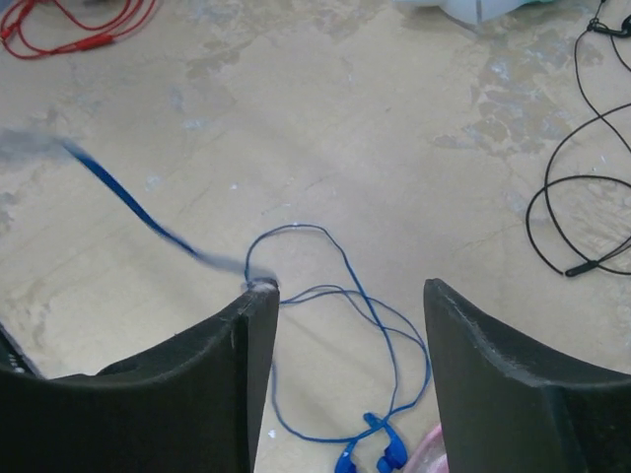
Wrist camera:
Say the depth of the surface at (35,303). Answer in centimetres. Say it as you would aloud.
=> forty centimetres
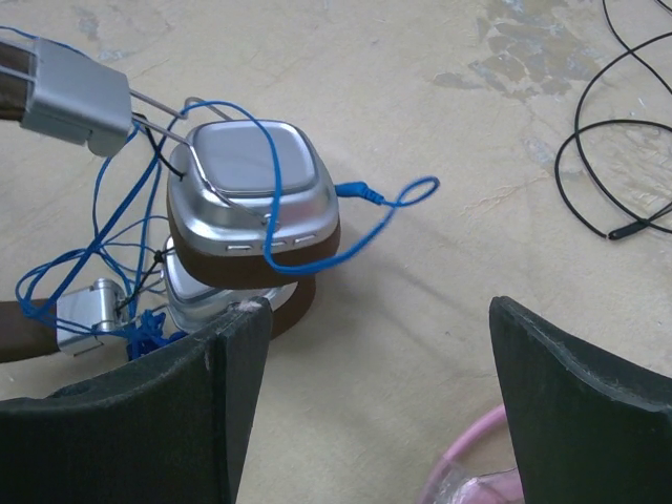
Say the depth of the surface at (449,389). Answer in centimetres. Say it as you would aloud.
=> twenty-three centimetres
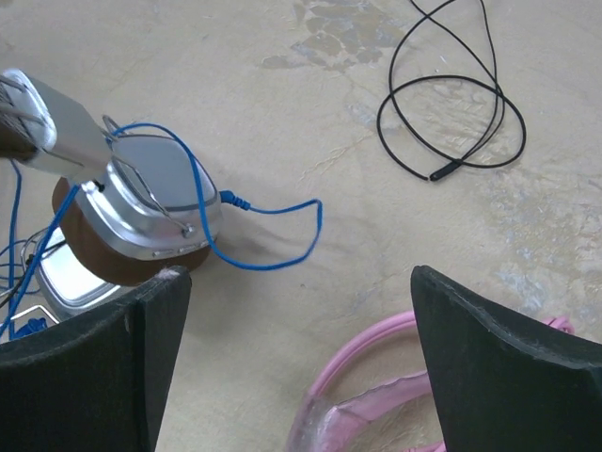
Say the depth of the surface at (577,195). Answer in centimetres. Say it as you would aloud.
=> twenty-seven centimetres
